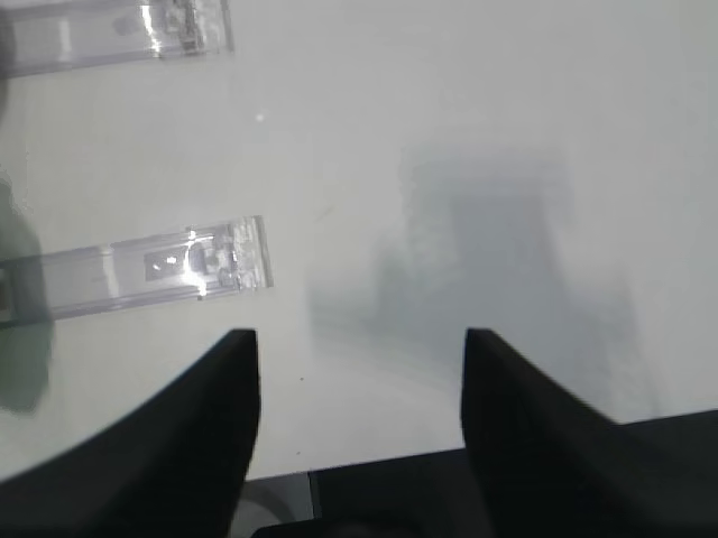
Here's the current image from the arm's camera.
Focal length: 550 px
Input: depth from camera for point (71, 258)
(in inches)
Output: 11.2
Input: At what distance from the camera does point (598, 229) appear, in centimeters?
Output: 29.3
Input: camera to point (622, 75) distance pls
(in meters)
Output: 0.293
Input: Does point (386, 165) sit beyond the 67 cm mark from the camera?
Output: No.
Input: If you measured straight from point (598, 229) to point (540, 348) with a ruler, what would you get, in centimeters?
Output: 7.0
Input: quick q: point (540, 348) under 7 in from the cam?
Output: No.
